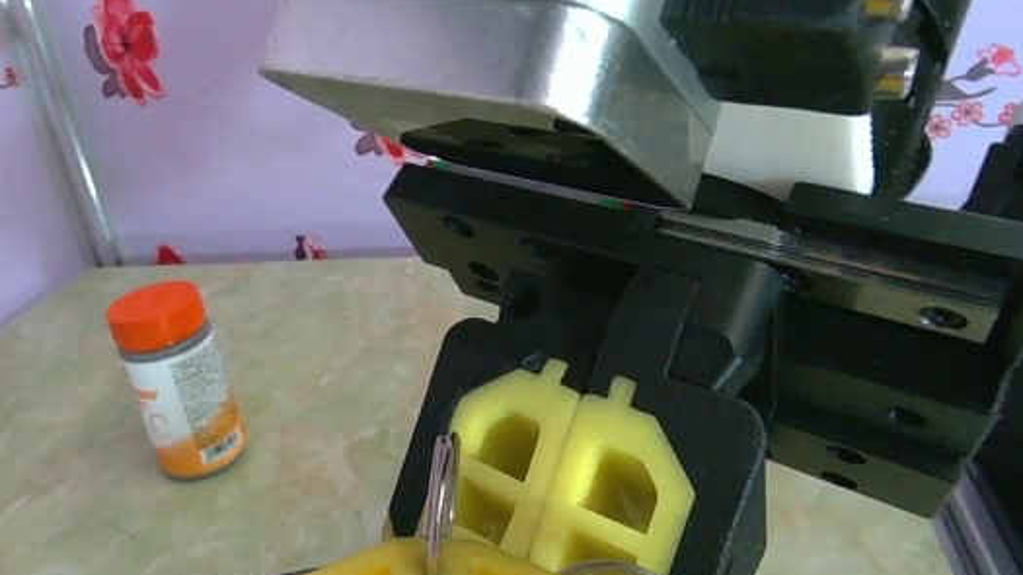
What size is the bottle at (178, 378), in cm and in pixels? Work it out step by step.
Actual size: about 11.4 cm
Endpoints: (147, 288), (211, 474)
Size in pixels = sqrt((211 - 147)^2 + (474 - 288)^2) = 197 px
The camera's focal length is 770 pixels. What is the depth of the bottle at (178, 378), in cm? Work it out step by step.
Depth = focal length * actual size / size in pixels = 770 * 11.4 / 197 = 44.6 cm
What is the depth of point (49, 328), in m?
0.690
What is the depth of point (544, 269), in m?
0.135
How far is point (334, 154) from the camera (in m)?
0.746
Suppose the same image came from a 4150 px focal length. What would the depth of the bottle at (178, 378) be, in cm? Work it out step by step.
Depth = focal length * actual size / size in pixels = 4150 * 11.4 / 197 = 240.2 cm
